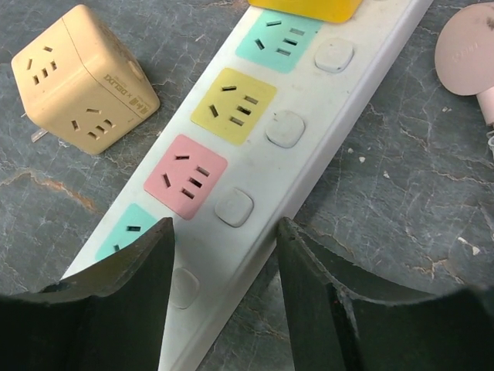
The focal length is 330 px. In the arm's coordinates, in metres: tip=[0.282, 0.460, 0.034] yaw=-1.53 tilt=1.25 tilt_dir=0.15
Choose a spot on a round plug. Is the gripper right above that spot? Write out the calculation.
Round plug: at (488, 48)
Where the gripper would land: (225, 224)
Gap right in the picture ~ 0.113 m
Gap up in the picture ~ 0.061 m
Picture right, in the arm's axes = (cos(yaw), sin(yaw)) = (cos(-1.53), sin(-1.53)) = (0.041, -0.999)
Picture up, in the arm's axes = (-sin(yaw), cos(yaw)) = (0.999, 0.041)
Move = gap right * picture right + gap up * picture up = 0.113 * (0.041, -0.999) + 0.061 * (0.999, 0.041) = (0.066, -0.110) m
Goal = tip + move = (0.282, 0.460) + (0.066, -0.110) = (0.348, 0.350) m
Distance to move = sqrt(0.066**2 + (-0.110)**2) = 0.128 m
Lined up (within 0.02 m)? 0.128 >= 0.02, so no
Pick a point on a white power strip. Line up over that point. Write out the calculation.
White power strip: at (268, 173)
Where the gripper would land: (225, 224)
Gap right in the picture ~ 0.021 m
Gap up in the picture ~ 0.020 m
Picture right, in the arm's axes = (cos(yaw), sin(yaw)) = (cos(-1.53), sin(-1.53)) = (0.041, -0.999)
Picture up, in the arm's axes = (-sin(yaw), cos(yaw)) = (0.999, 0.041)
Move = gap right * picture right + gap up * picture up = 0.021 * (0.041, -0.999) + 0.020 * (0.999, 0.041) = (0.021, -0.020) m
Goal = tip + move = (0.282, 0.460) + (0.021, -0.020) = (0.303, 0.440) m
Distance to move = sqrt(0.021**2 + (-0.020)**2) = 0.029 m
Lined up before the move (within 0.02 m)? 0.029 >= 0.02, so no
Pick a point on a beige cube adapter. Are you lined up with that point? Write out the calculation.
Beige cube adapter: at (84, 85)
Where the gripper would land: (225, 224)
Gap right in the picture ~ -0.070 m
Gap up in the picture ~ 0.074 m
Picture right, in the arm's axes = (cos(yaw), sin(yaw)) = (cos(-1.53), sin(-1.53)) = (0.041, -0.999)
Picture up, in the arm's axes = (-sin(yaw), cos(yaw)) = (0.999, 0.041)
Move = gap right * picture right + gap up * picture up = -0.070 * (0.041, -0.999) + 0.074 * (0.999, 0.041) = (0.071, 0.073) m
Goal = tip + move = (0.282, 0.460) + (0.071, 0.073) = (0.353, 0.533) m
Distance to move = sqrt(0.071**2 + 0.073**2) = 0.102 m
Lined up (within 0.02 m)? 0.102 >= 0.02, so no
